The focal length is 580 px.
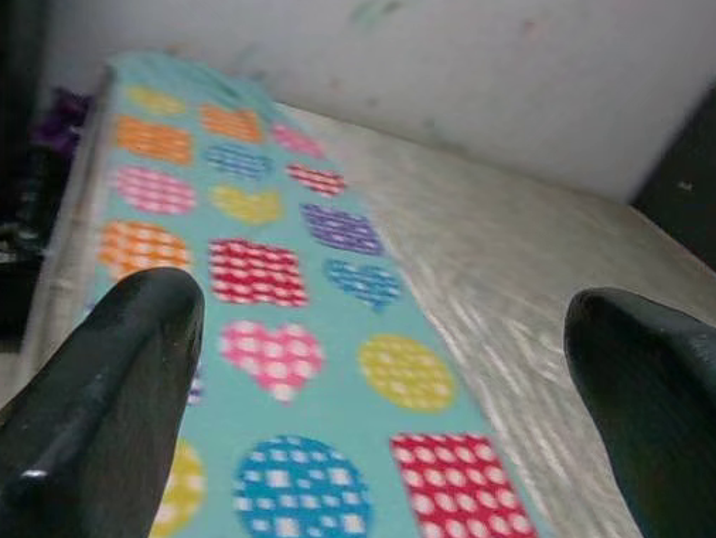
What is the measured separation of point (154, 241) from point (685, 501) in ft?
2.395

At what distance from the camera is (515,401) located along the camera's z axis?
2.486 feet

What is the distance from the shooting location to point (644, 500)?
0.261ft

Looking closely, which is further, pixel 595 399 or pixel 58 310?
pixel 58 310

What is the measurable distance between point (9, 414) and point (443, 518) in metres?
0.551

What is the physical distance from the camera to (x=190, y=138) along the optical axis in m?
1.008

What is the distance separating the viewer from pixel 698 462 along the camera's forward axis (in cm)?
6.8

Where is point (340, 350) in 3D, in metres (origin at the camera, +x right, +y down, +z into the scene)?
(-0.021, 0.098, 0.700)

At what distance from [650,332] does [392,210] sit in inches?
41.57

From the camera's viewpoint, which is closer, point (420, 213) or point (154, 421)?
point (154, 421)

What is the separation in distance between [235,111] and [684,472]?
1.202 m

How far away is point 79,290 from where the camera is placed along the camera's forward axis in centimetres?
61.0

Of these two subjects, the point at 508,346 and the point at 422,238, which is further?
the point at 422,238

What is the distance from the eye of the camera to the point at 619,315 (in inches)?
3.45

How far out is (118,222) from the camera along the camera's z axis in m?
0.729

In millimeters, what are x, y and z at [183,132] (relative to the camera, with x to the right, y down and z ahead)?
(-308, -241, 1011)

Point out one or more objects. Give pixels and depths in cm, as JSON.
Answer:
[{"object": "blanket", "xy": [303, 358], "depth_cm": 66.2}]

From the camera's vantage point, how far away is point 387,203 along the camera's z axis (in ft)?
3.759
